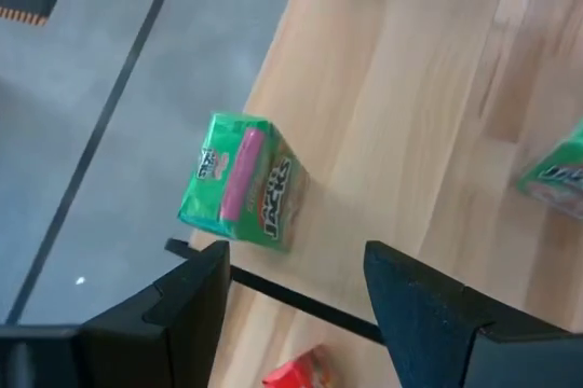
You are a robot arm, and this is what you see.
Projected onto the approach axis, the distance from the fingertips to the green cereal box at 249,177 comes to 9.7 cm.
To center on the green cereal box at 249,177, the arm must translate left.
